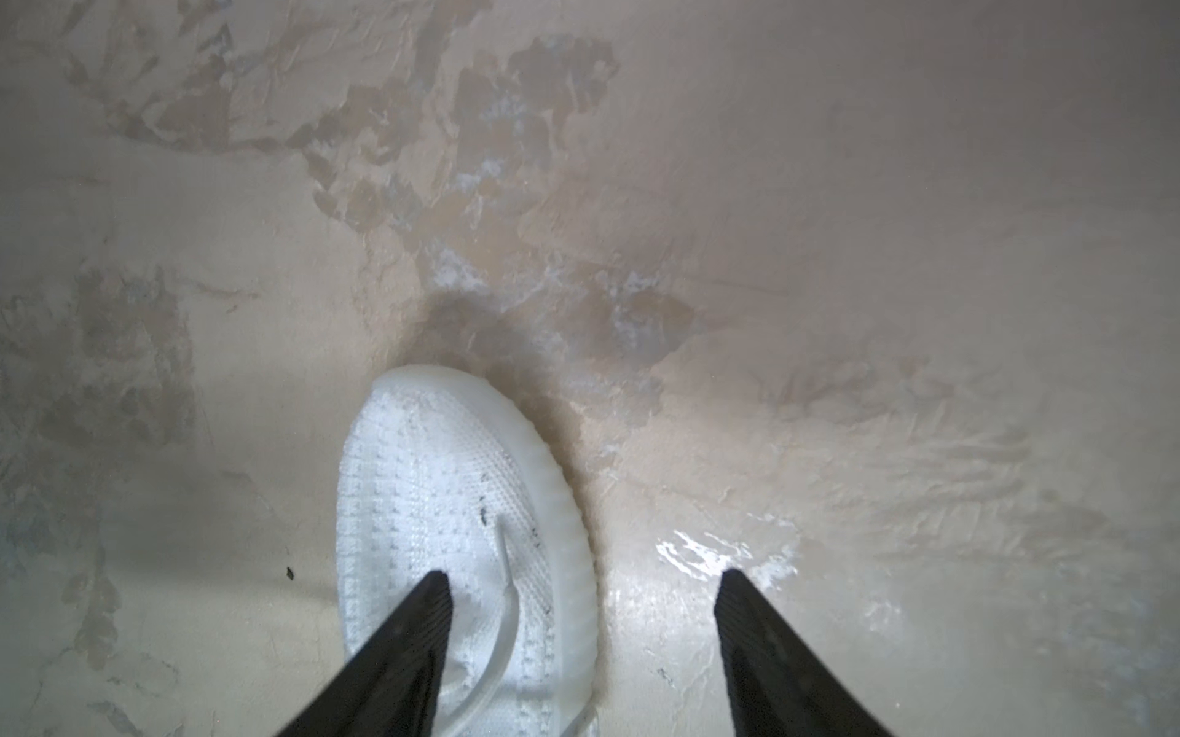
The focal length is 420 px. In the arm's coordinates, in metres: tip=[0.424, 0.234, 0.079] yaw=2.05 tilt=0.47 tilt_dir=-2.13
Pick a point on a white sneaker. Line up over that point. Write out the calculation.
White sneaker: at (456, 500)
Where the gripper would land: (620, 497)
Error right in the picture ≈ -0.050 m
Error up in the picture ≈ 0.006 m
Picture right, in the arm's axes = (cos(yaw), sin(yaw)) = (cos(2.05), sin(2.05)) = (-0.461, 0.887)
Picture up, in the arm's axes = (-sin(yaw), cos(yaw)) = (-0.887, -0.461)
Move = error right × picture right + error up × picture up = -0.050 × (-0.461, 0.887) + 0.006 × (-0.887, -0.461) = (0.018, -0.047) m
New position = tip + move = (0.424, 0.234) + (0.018, -0.047) = (0.442, 0.187) m
Distance to move = √(0.018² + (-0.047)²) = 0.050 m
Lined up before moving (within 0.02 m)? 0.050 ≥ 0.02, so no
